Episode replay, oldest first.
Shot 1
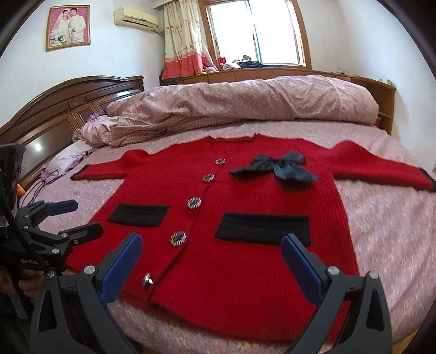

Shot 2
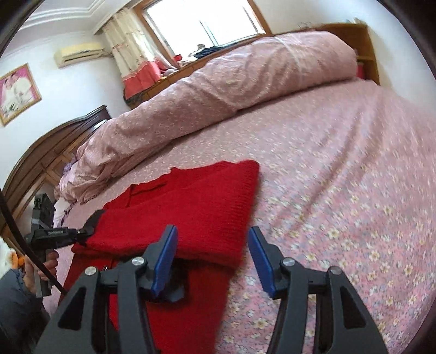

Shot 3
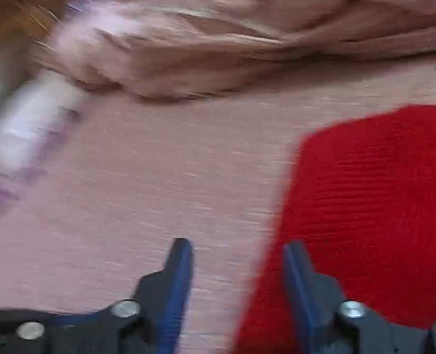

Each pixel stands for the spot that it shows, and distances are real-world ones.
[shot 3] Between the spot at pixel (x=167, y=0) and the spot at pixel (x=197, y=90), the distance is sixteen centimetres.
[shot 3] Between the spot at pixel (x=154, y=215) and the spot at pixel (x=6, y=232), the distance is thirty-two centimetres.
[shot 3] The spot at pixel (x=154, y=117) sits forty-seven centimetres from the camera.
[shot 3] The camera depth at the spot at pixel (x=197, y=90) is forty-four centimetres.
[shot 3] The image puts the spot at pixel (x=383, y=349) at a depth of six centimetres.
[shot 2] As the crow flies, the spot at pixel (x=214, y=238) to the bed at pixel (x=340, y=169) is eighteen centimetres.
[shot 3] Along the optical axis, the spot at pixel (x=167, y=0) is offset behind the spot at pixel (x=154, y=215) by eleven centimetres.
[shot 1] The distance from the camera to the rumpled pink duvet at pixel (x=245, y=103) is fifty-five centimetres.
